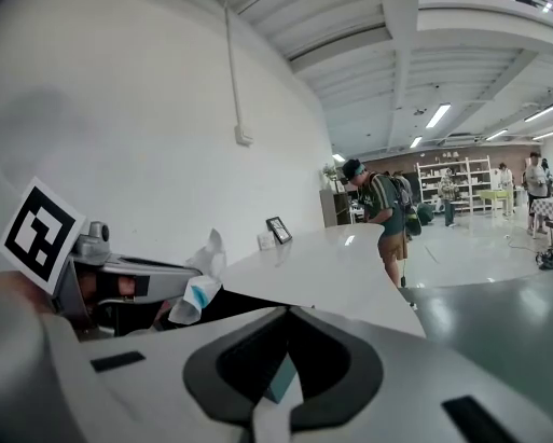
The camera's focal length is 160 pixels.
[INFO] the paper @ (199, 281) distance from the spot at (344, 207): 1.976 metres.
[INFO] lens-to-paper @ (199, 281) distance: 0.156 metres.
[INFO] depth of the spot at (348, 210): 2.099 metres.
[INFO] range to the spot at (291, 296): 0.346 metres.
